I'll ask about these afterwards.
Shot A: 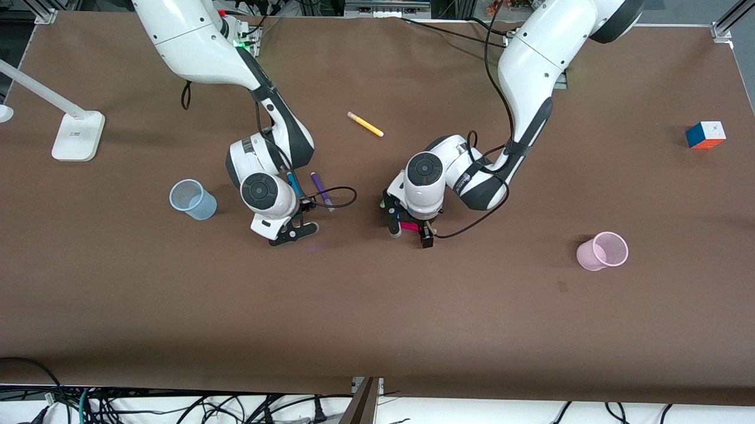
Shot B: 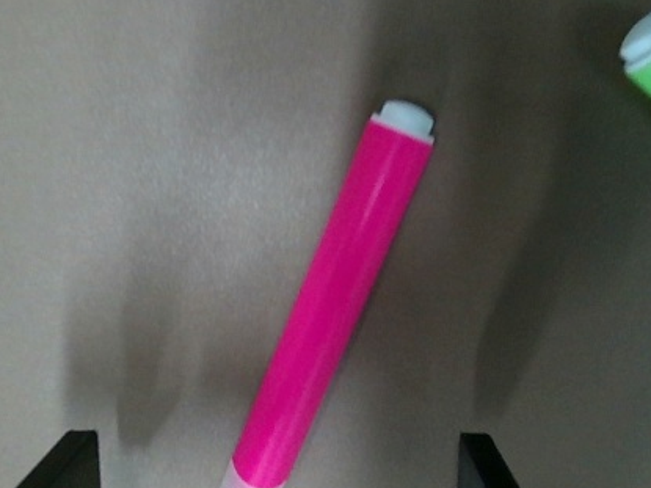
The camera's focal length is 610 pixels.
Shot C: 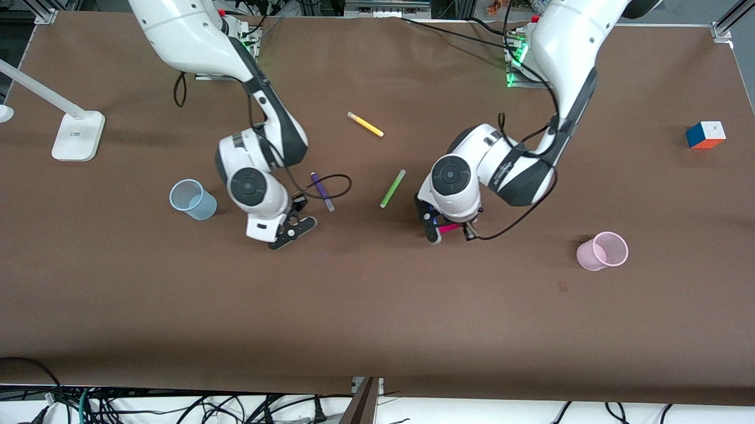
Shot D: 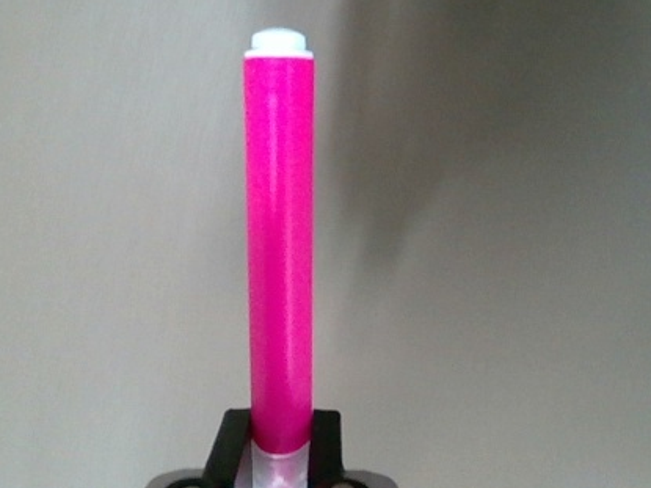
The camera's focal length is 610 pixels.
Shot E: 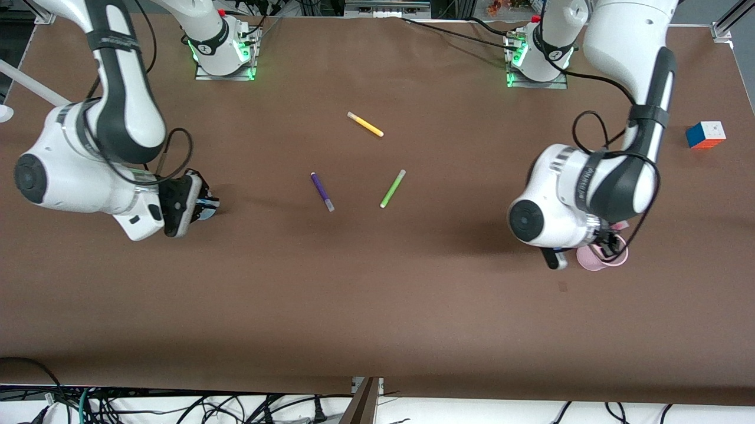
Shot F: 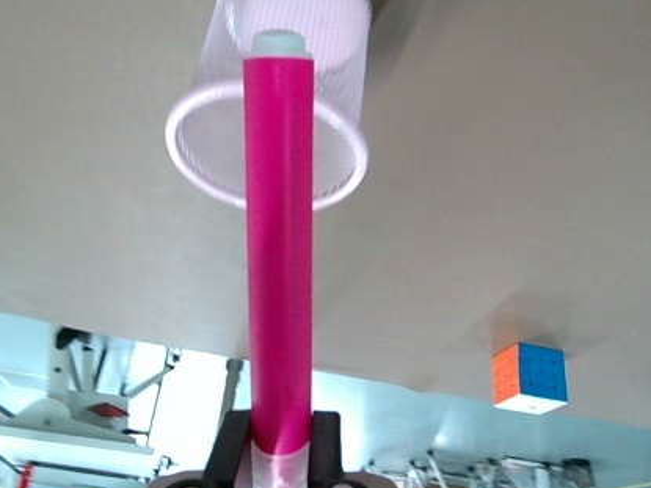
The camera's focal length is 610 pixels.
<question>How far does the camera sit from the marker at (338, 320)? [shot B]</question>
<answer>Looks like 14.0 cm.</answer>
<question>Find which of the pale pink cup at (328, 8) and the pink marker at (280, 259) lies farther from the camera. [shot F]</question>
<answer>The pale pink cup is more distant.</answer>
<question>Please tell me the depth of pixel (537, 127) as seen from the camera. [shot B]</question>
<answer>Roughly 13.8 cm from the viewpoint.</answer>
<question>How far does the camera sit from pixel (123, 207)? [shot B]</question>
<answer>Roughly 14.7 cm from the viewpoint.</answer>
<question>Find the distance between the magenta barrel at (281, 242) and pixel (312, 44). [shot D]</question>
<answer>Just about 10.2 cm.</answer>
